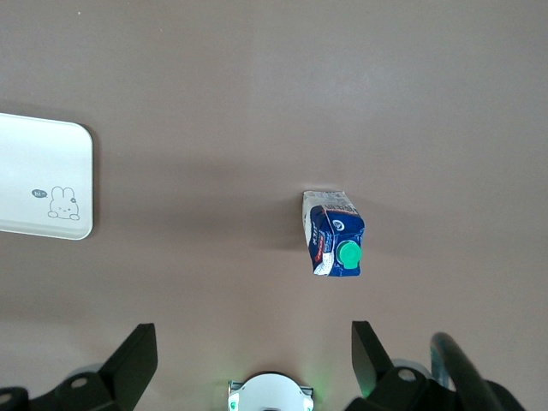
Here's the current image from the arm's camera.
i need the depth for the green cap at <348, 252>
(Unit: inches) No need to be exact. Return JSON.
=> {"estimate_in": 17}
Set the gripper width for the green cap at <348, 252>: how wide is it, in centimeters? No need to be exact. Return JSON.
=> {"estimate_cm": 3}
